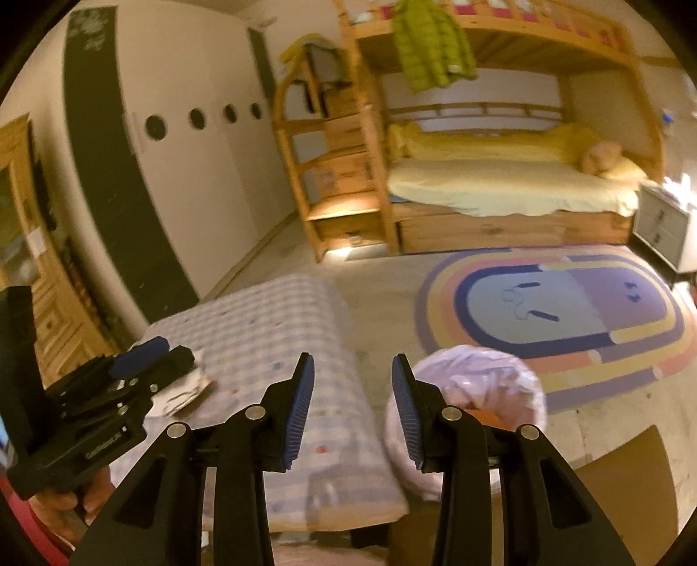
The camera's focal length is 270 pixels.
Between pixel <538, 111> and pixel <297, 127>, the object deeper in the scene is pixel <538, 111>.
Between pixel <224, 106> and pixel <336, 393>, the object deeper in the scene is pixel <224, 106>.
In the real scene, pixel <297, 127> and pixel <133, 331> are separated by 1.5 m, point to point.
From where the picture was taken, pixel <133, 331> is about 1.1 m away.
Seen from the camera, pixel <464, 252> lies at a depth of 1.3 m.
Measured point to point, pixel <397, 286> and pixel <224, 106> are 1.8 m apart.
